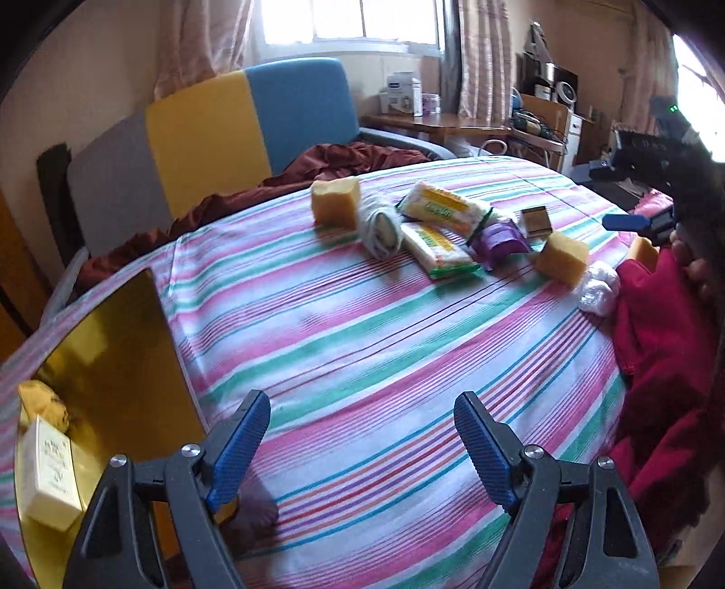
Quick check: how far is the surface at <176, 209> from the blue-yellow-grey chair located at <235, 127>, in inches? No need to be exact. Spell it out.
Thirteen inches.

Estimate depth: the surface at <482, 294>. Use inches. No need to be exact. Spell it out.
Ten inches.

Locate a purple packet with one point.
<498, 240>

